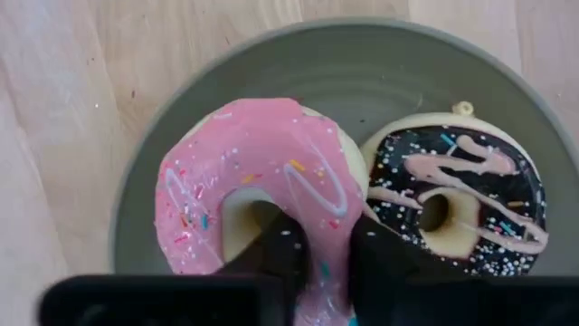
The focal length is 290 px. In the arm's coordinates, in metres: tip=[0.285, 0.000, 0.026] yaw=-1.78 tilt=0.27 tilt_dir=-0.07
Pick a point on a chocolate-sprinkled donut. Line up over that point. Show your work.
Chocolate-sprinkled donut: pixel (461, 204)
Going straight down, the gripper lands at: (318, 213)
Offset right in the picture: about 0.055 m
Offset up in the picture: about 0.004 m
Picture right, in the arm's axes = (cos(yaw), sin(yaw)) = (cos(-1.78), sin(-1.78)) = (-0.208, -0.978)
Picture up, in the arm's axes = (-sin(yaw), cos(yaw)) = (0.978, -0.208)
Move = offset right * picture right + offset up * picture up = 0.055 * (-0.208, -0.978) + 0.004 * (0.978, -0.208) = (-0.008, -0.055) m
New position = tip + move = (0.285, 0.000) + (-0.008, -0.055) = (0.277, -0.055) m
Length of the move = sqrt((-0.008)^2 + (-0.055)^2) = 0.056 m
Lined up before the move (within 0.02 m)? 0.056 >= 0.02, so no
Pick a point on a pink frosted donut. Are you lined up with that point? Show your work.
Pink frosted donut: pixel (262, 172)
Going straight down, the gripper lands at: (318, 213)
Offset right in the picture: about -0.018 m
Offset up in the picture: about 0.018 m
Picture right, in the arm's axes = (cos(yaw), sin(yaw)) = (cos(-1.78), sin(-1.78)) = (-0.208, -0.978)
Picture up, in the arm's axes = (-sin(yaw), cos(yaw)) = (0.978, -0.208)
Move = offset right * picture right + offset up * picture up = -0.018 * (-0.208, -0.978) + 0.018 * (0.978, -0.208) = (0.021, 0.014) m
New position = tip + move = (0.285, 0.000) + (0.021, 0.014) = (0.306, 0.014) m
Length of the move = sqrt(0.021^2 + 0.014^2) = 0.025 m
Lined up (within 0.02 m)? 0.025 >= 0.02, so no
